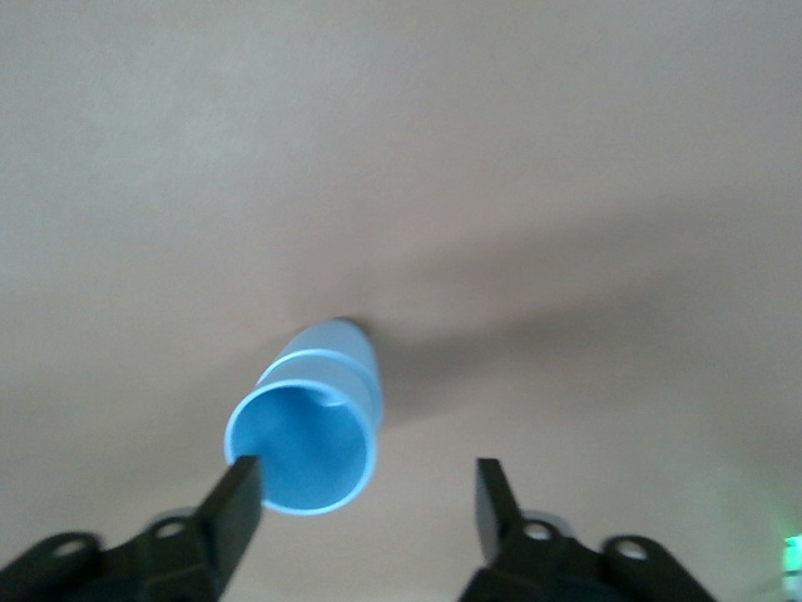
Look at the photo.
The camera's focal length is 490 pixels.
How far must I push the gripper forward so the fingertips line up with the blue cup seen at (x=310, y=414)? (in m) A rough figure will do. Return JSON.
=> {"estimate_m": 0.18}
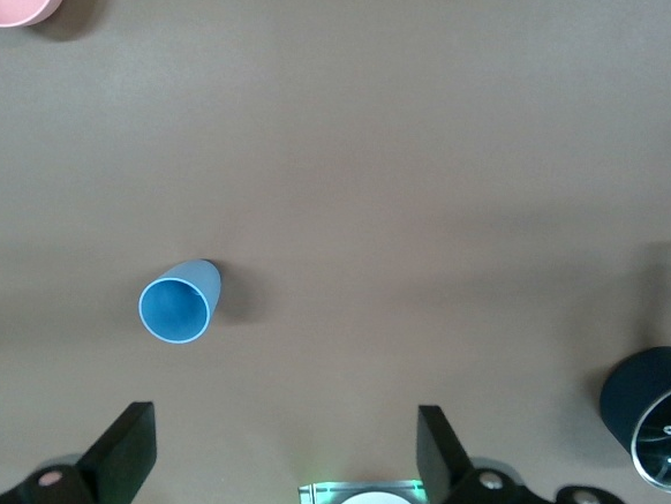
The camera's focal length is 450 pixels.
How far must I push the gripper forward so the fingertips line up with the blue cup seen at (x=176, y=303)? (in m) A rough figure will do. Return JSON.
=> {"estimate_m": 0.39}
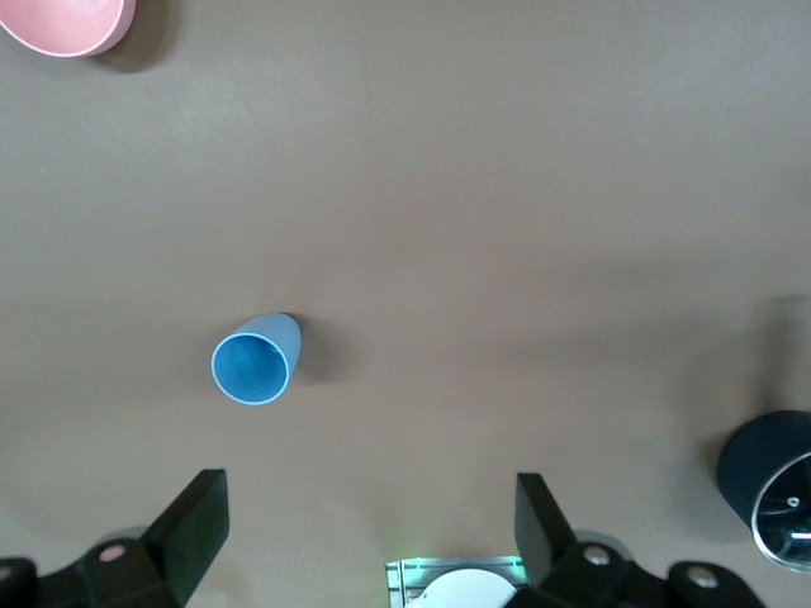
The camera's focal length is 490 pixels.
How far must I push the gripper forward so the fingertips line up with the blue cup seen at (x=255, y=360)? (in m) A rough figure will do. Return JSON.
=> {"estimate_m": 0.39}
